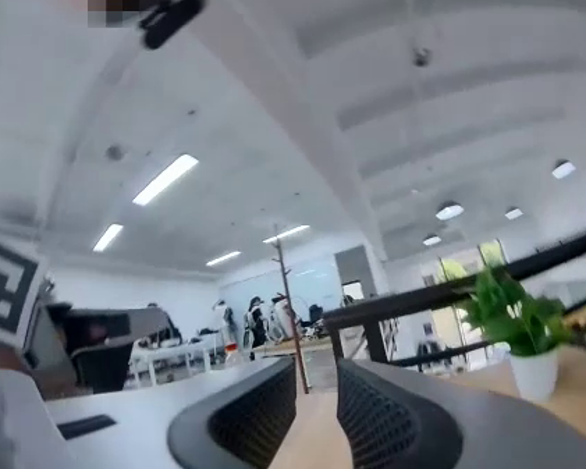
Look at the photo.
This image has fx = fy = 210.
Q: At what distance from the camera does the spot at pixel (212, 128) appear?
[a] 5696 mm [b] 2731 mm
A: [b] 2731 mm
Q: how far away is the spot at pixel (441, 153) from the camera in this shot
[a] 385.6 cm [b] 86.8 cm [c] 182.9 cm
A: [a] 385.6 cm
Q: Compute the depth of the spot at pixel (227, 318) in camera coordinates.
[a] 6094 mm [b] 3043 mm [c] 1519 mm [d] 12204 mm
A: [a] 6094 mm
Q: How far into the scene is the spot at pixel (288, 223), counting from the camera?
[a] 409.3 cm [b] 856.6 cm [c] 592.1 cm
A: [c] 592.1 cm
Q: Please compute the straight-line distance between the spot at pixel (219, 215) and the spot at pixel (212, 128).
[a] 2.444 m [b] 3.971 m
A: [a] 2.444 m
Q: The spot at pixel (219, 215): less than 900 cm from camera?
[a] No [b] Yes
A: [b] Yes
